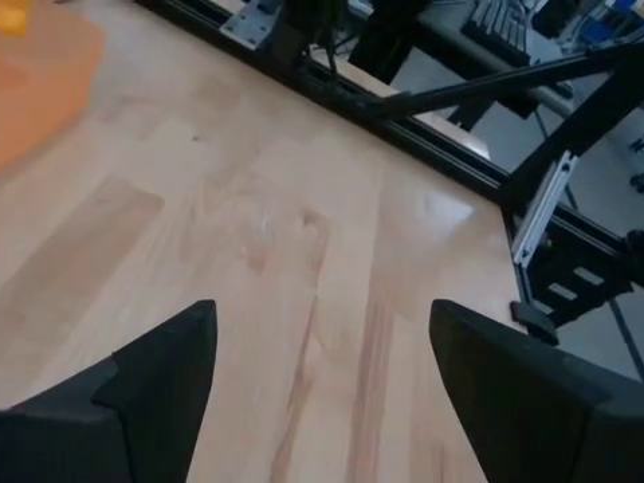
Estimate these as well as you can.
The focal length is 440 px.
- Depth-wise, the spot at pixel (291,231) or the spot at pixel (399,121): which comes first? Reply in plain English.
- That's the spot at pixel (291,231).
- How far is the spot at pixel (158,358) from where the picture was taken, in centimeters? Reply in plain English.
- I'd estimate 7.2 cm.
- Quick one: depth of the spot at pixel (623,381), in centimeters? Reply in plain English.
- Around 6.8 cm.
